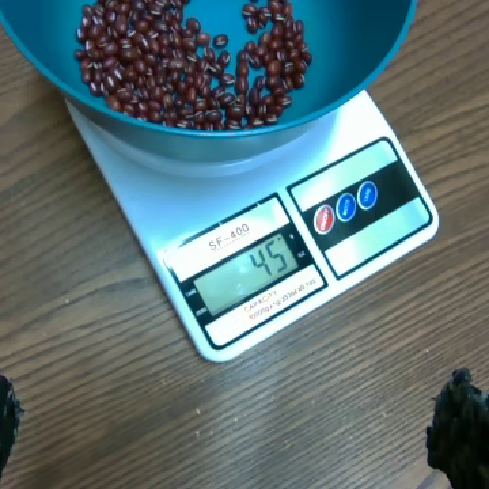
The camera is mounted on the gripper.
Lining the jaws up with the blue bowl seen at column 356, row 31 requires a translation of 5.9cm right and 7.2cm up.
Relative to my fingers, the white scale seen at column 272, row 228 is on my right.
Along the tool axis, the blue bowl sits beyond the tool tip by 16.2cm.
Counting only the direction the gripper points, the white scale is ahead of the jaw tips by 13.8cm.
